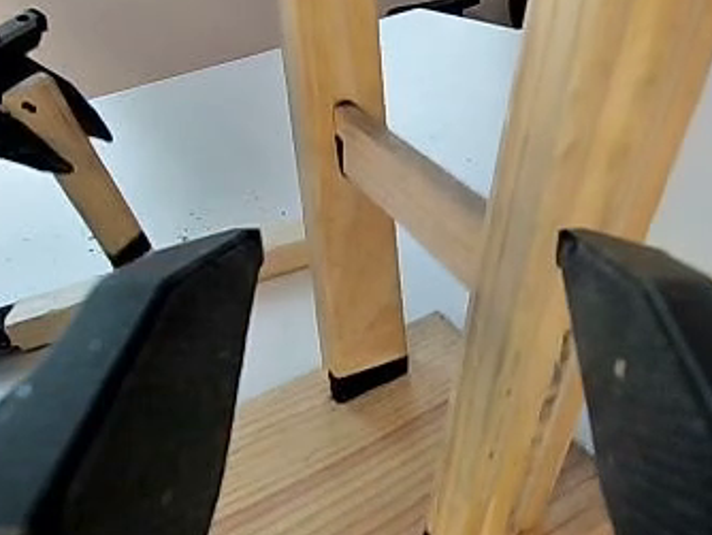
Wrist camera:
From the camera's viewpoint, is the spot at (668, 84) closer in than the spot at (77, 352)? (Y/N)
Answer:
N.
Estimate the distance from the camera to the spot at (124, 382). A rough figure will do.
Answer:
7 centimetres.
How far does the camera sit from the spot at (39, 152)? A rough figure will do.
Answer:
35 centimetres.
am i right that the spot at (516, 99) is further from camera than the spot at (632, 286)
(Y/N)
Answer:
Y.
Can you measure the spot at (39, 152) to the spot at (668, 84)? A rough figure will do.
Answer:
33 centimetres.
distance camera the spot at (312, 175)
A rough figure will do.
Answer:
25 centimetres.
